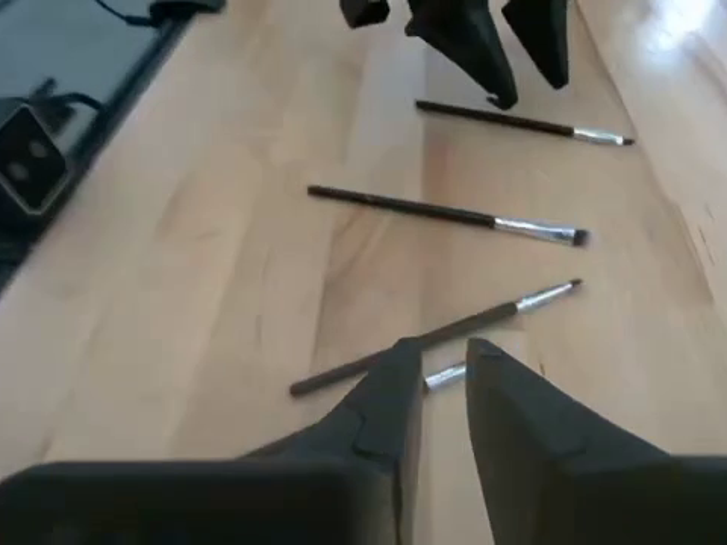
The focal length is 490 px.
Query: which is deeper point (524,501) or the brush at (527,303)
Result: The brush at (527,303) is farther.
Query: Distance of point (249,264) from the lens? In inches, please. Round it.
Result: Somewhere near 10 in.
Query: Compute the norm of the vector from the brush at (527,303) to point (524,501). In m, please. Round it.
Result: Roughly 0.16 m.
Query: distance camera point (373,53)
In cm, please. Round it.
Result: Maybe 38 cm.
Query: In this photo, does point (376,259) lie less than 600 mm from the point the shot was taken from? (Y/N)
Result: Y
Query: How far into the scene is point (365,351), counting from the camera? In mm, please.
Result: Close to 211 mm.
